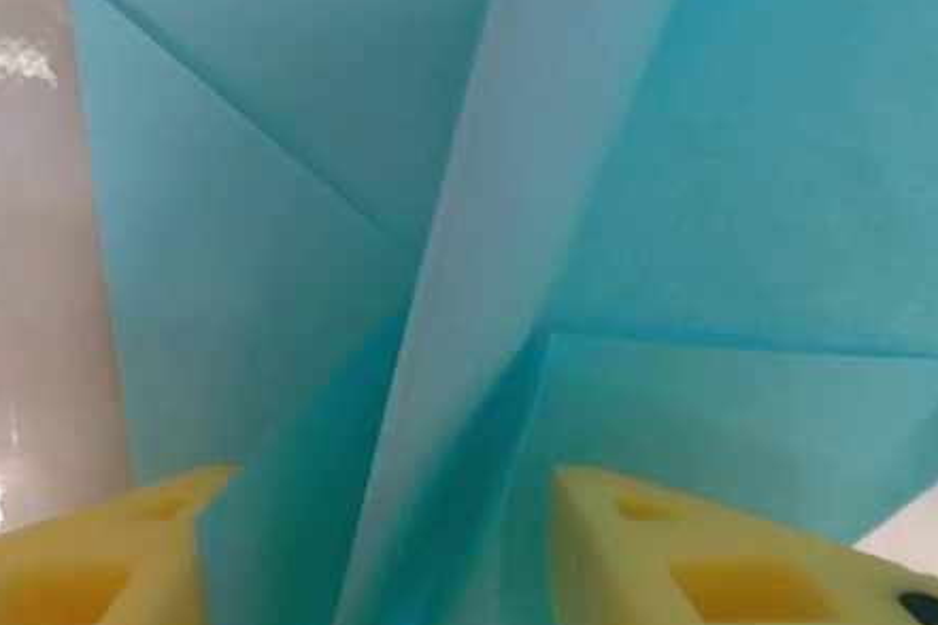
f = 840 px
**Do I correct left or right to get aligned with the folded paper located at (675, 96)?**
Right.

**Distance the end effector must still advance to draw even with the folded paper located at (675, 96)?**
17 millimetres.

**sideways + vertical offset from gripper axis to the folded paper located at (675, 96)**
Right: 30 millimetres, then up: 42 millimetres.

